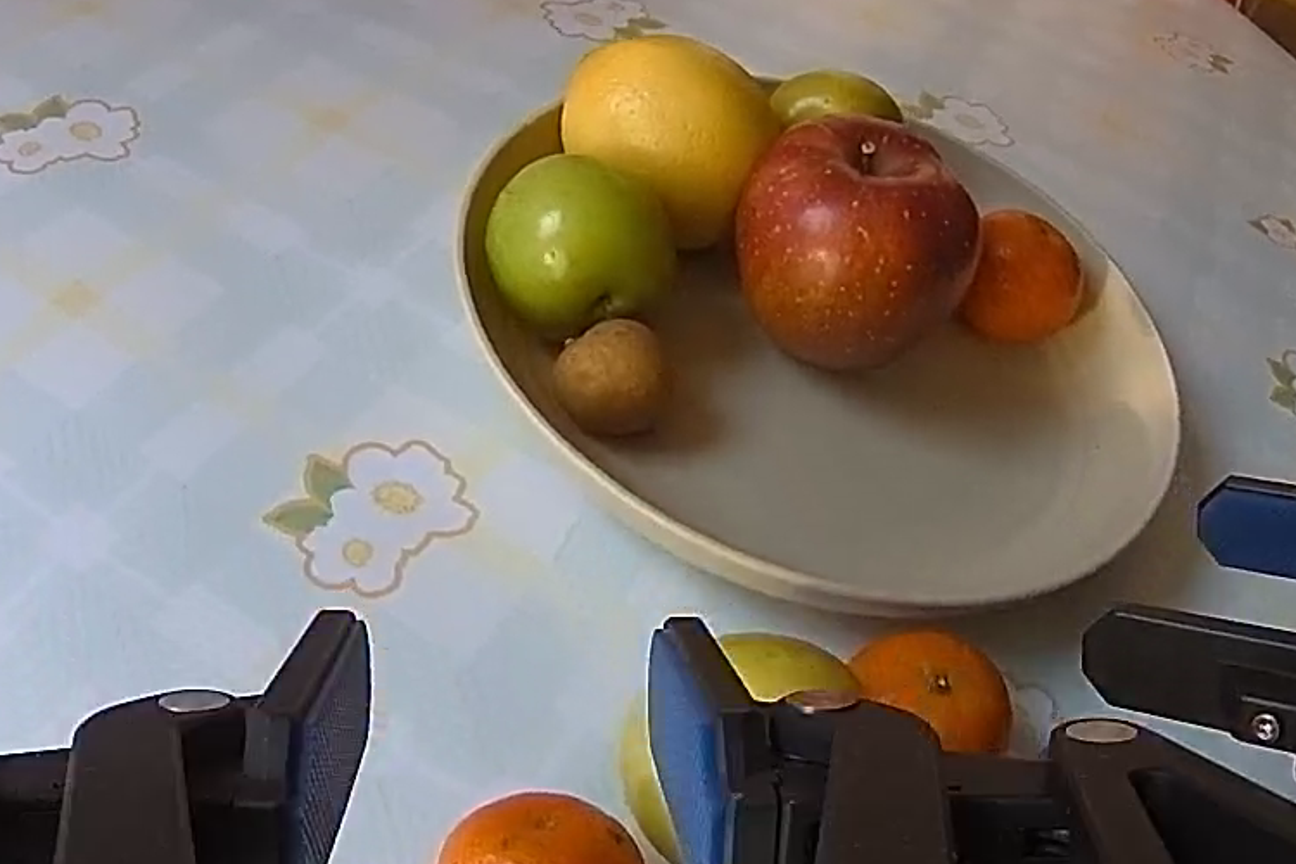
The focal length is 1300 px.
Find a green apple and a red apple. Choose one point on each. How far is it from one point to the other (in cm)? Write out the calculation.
Green apple: pixel (579, 241), depth ≈ 29.9 cm
Red apple: pixel (857, 234), depth ≈ 28.6 cm
Difference across the image ≈ 6.3 cm
Depth difference = 29.9 - 28.6 = 1.3 cm
Distance = √(difference across the image² + depth difference²) = √(6.3² + 1.3²) = 6.4 cm
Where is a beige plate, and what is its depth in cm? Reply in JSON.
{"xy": [963, 476], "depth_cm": 30.9}
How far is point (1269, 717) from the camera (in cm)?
16.6
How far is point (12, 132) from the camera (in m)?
0.365
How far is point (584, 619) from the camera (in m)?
0.269
